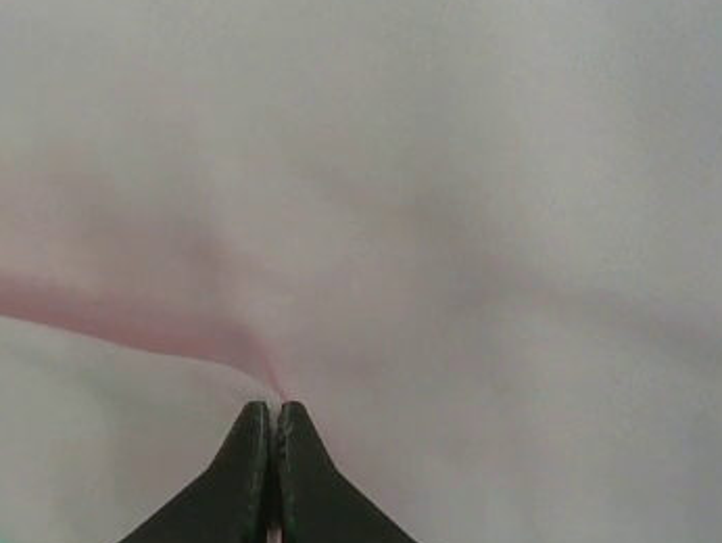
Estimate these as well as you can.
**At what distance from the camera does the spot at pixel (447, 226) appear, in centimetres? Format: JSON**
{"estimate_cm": 16.8}

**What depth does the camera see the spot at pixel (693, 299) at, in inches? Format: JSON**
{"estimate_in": 6.6}

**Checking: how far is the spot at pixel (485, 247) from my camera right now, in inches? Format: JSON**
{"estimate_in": 6.6}

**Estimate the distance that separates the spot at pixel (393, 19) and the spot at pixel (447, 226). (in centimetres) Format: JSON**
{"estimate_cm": 4.1}

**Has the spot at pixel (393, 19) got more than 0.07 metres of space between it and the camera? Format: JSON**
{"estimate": true}

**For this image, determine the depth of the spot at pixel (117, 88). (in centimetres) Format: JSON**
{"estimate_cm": 16.7}

